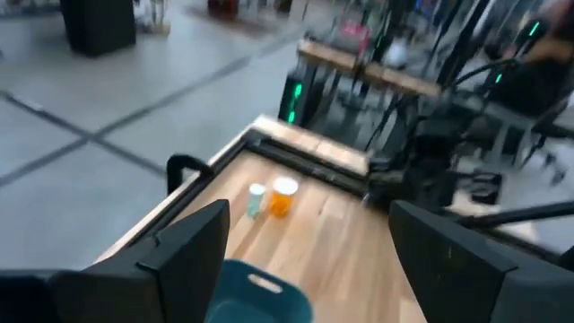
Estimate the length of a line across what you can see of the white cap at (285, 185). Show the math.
True size ≈ 4.6 cm
Edge pixels: (274, 182), (297, 189)
Size in the image = √((297 - 274)² + (189 - 182)²) = 24 px
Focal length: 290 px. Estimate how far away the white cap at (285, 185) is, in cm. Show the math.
Depth = focal length × true size / size in the image = 290 × 4.6 / 24 = 55.6 cm
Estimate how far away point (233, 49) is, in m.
3.940
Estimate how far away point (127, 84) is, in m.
2.625
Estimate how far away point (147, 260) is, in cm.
6.2
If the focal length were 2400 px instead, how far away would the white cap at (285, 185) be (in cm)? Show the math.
Depth = focal length × true size / size in the image = 2400 × 4.6 / 24 = 460.0 cm
